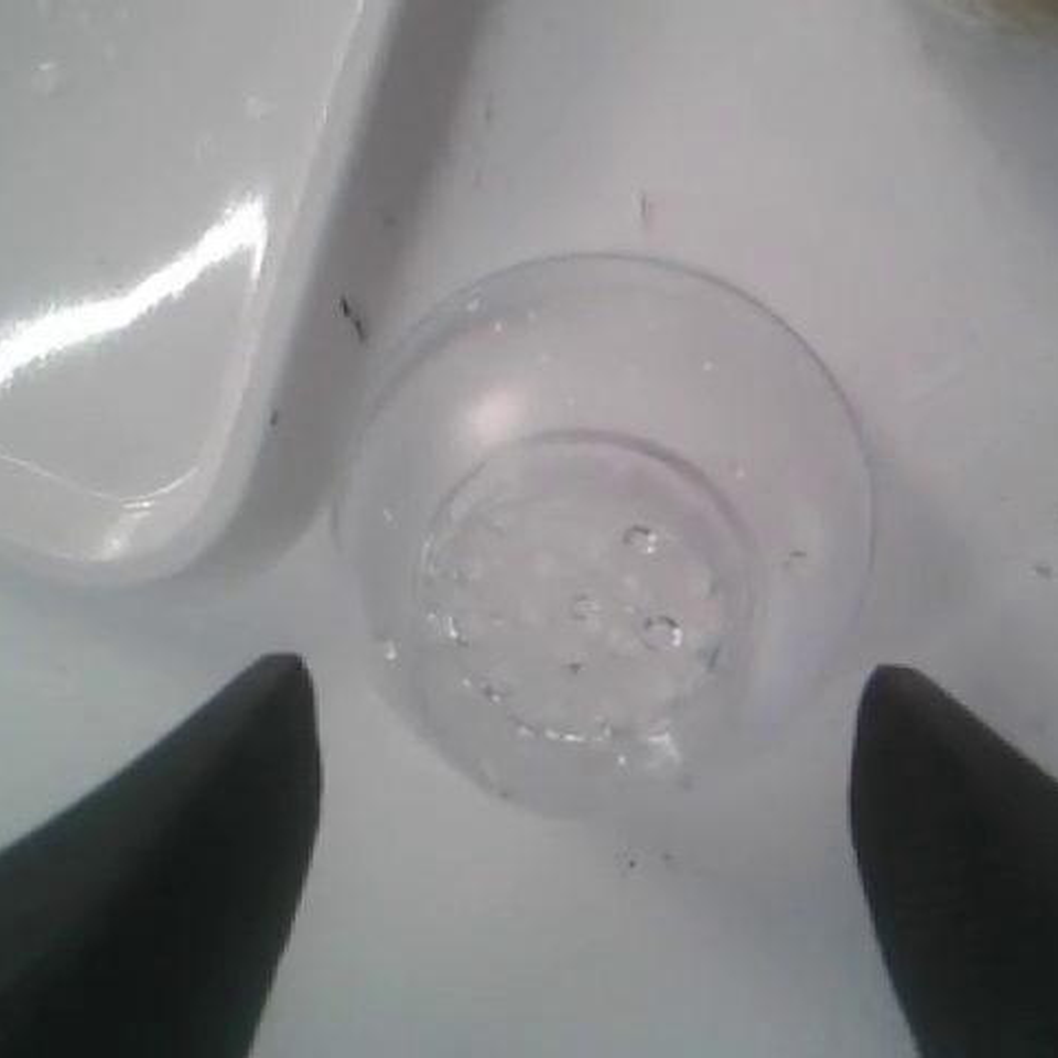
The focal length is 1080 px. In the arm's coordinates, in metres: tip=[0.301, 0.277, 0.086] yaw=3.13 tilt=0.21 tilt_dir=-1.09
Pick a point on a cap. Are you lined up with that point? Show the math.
Cap: at (609, 532)
Where the gripper would land: (615, 617)
Offset right in the image ≈ -0.002 m
Offset up in the image ≈ 0.014 m
Image right, in the arm's axes = (cos(yaw), sin(yaw)) = (cos(3.13), sin(3.13)) = (-1.000, 0.012)
Image up, in the arm's axes = (-sin(yaw), cos(yaw)) = (-0.012, -1.000)
Move = offset right × image right + offset up × image up = -0.002 × (-1.000, 0.012) + 0.014 × (-0.012, -1.000) = (0.002, -0.014) m
New position = tip + move = (0.301, 0.277) + (0.002, -0.014) = (0.303, 0.263) m
Distance to move = √(0.002² + (-0.014)²) = 0.014 m
Lined up (within 0.02 m)? 0.014 < 0.02, so yes
